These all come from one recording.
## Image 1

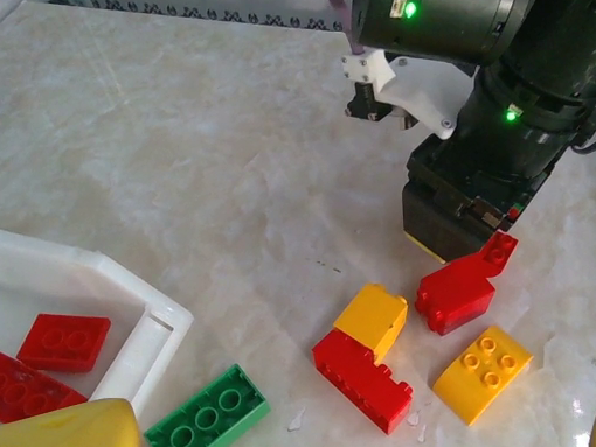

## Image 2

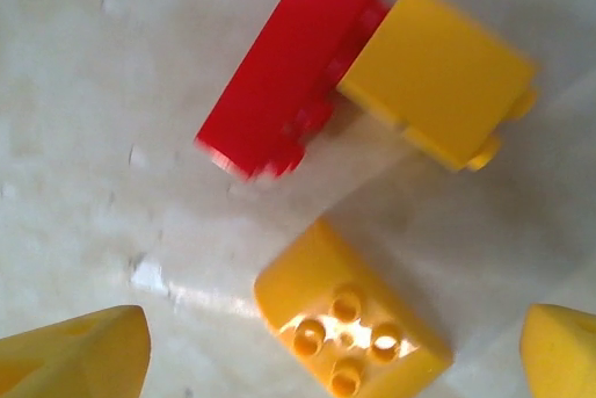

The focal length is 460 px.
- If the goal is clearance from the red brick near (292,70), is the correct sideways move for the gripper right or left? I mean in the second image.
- right
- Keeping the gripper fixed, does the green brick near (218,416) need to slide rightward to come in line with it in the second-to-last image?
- yes
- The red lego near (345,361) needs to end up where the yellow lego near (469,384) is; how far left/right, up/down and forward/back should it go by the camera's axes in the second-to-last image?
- 0.075 metres to the right, 0.015 metres down and 0.003 metres forward
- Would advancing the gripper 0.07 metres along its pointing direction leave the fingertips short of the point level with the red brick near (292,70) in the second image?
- no
